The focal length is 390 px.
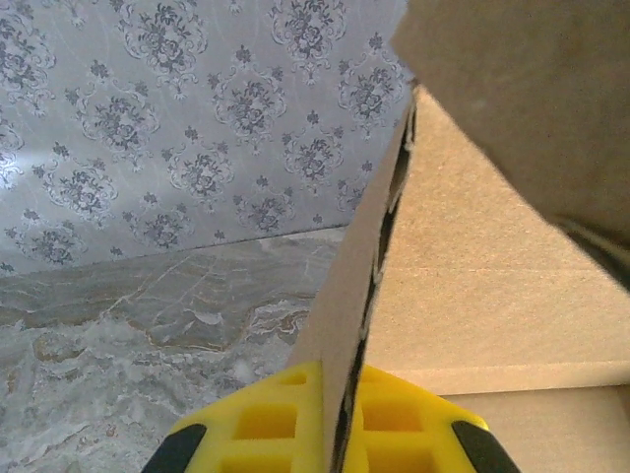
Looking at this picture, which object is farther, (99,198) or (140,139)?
(99,198)

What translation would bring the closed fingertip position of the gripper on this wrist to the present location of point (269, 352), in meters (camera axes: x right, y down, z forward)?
(-0.048, 0.071, 0.262)

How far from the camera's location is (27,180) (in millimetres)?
358

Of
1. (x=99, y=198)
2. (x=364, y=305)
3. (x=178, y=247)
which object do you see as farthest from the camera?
(x=178, y=247)

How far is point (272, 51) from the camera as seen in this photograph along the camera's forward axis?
0.326m

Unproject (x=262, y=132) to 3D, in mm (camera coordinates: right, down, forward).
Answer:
(-56, -101, 374)

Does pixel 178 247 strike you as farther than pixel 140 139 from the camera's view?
Yes

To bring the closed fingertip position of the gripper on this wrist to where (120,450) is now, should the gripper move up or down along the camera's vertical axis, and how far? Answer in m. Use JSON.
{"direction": "down", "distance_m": 0.131}

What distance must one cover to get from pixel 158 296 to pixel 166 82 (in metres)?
0.212

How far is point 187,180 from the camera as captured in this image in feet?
1.291

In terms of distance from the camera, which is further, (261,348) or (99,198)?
(99,198)

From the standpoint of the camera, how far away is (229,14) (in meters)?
0.301

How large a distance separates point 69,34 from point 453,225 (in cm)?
32.6

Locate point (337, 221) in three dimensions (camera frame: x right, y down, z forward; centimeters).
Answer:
(2.1, -1.9, 47.2)

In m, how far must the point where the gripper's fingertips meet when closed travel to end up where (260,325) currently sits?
0.293

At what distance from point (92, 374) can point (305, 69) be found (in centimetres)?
33.3

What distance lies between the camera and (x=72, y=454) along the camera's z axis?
0.295 metres

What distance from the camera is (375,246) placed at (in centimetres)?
6.9

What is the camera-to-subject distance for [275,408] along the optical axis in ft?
0.230

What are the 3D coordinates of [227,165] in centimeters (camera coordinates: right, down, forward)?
(-9.3, -7.3, 39.0)

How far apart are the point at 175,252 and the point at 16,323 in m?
0.167

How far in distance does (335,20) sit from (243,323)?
285 millimetres

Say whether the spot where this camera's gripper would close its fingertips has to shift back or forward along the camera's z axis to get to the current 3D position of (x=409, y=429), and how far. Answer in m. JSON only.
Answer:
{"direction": "back", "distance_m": 0.023}

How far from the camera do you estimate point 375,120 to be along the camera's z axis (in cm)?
39.1

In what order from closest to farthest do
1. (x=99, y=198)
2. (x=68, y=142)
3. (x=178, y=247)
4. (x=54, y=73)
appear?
(x=54, y=73) < (x=68, y=142) < (x=99, y=198) < (x=178, y=247)

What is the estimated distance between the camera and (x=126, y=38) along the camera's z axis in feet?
0.977

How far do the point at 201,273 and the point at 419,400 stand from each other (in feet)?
1.268
